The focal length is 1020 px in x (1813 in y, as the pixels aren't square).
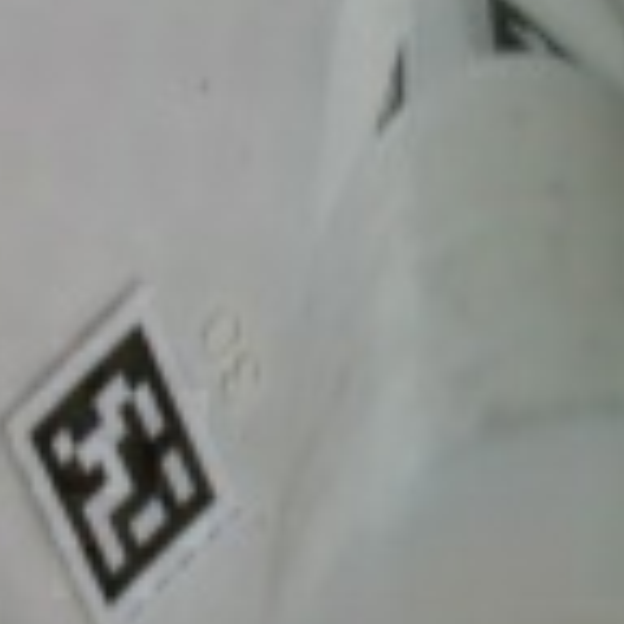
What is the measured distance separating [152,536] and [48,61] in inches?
1.75

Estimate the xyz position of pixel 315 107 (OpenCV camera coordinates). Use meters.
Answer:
(0.000, -0.017, 0.148)

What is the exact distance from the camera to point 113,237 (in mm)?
155

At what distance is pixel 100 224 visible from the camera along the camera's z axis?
15.5 cm

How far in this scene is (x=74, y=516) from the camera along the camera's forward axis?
0.167m

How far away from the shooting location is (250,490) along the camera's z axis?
0.164 m

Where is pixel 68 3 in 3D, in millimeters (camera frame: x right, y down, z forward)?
(-33, -24, 147)

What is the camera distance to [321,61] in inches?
5.78

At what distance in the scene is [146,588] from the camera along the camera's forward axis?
169 mm

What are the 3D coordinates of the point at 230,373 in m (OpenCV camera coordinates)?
(-0.012, 0.005, 0.160)

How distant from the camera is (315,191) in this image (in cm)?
15.1

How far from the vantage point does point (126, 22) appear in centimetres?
14.7

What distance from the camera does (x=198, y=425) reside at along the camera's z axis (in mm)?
162
